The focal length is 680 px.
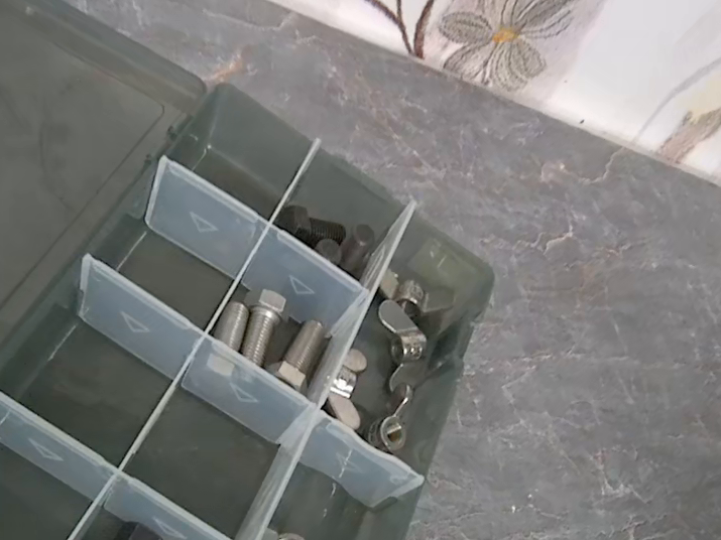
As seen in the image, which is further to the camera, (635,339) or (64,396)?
(635,339)

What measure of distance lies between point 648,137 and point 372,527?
0.49 m

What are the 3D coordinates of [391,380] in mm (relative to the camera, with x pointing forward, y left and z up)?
(400, -17, -63)

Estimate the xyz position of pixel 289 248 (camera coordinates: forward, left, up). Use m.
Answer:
(0.354, 0.038, 0.009)

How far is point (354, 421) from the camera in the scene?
36.5cm

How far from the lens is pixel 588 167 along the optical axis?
608 millimetres

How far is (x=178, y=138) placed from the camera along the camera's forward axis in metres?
0.37

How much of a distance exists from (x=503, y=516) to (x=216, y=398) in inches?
7.29

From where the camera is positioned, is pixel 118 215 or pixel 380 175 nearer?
pixel 118 215

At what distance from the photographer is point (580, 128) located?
63.3cm

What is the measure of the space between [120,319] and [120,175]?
0.09 metres

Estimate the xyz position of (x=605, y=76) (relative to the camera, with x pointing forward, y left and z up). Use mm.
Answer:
(642, -207, 151)

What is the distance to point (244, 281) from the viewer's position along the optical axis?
0.39 metres

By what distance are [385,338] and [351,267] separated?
0.05 meters

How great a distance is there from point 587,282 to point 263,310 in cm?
27.6

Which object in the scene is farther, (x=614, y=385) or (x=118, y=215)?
(x=614, y=385)

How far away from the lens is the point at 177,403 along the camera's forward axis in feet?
1.12

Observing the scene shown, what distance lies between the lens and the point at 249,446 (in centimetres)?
34.5

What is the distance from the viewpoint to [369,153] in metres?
0.50

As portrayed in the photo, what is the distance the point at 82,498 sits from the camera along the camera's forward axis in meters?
0.29

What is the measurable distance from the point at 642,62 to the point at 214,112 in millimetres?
400

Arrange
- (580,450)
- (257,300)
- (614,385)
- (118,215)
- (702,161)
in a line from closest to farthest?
(118,215) → (257,300) → (580,450) → (614,385) → (702,161)

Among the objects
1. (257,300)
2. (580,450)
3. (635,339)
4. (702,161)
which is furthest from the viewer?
(702,161)
